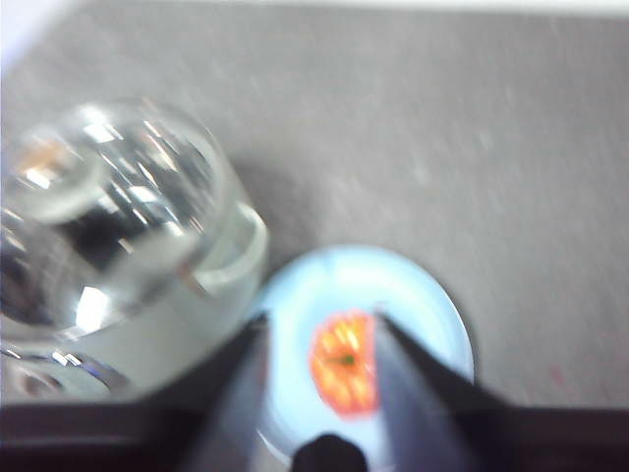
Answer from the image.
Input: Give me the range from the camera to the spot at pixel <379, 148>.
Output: 542 millimetres or so.
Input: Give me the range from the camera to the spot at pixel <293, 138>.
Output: 577 millimetres or so.
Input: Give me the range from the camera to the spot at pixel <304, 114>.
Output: 599 millimetres or so.
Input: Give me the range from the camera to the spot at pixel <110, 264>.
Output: 468 millimetres or so.
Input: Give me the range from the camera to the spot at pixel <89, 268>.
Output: 446 millimetres or so.
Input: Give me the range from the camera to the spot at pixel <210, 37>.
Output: 738 millimetres or so.
